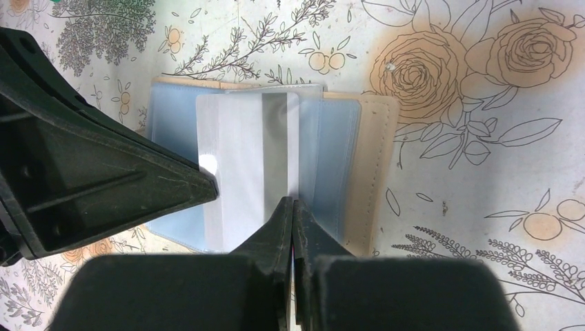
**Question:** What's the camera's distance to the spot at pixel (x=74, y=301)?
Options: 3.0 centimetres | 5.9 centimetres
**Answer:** 3.0 centimetres

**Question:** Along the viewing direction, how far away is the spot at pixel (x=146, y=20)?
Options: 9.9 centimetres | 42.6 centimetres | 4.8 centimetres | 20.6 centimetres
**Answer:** 20.6 centimetres

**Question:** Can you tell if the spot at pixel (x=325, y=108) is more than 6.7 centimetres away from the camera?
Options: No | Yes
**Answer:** Yes

